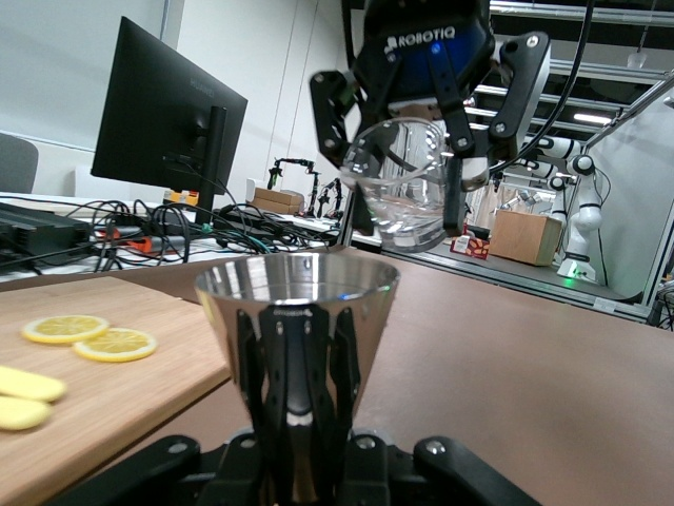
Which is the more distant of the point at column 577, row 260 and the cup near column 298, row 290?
The point at column 577, row 260

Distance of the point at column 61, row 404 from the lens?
About 9.4 in

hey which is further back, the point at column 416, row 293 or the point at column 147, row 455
The point at column 416, row 293

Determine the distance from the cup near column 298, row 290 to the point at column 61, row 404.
About 8.4 in

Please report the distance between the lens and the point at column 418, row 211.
About 9.8 in

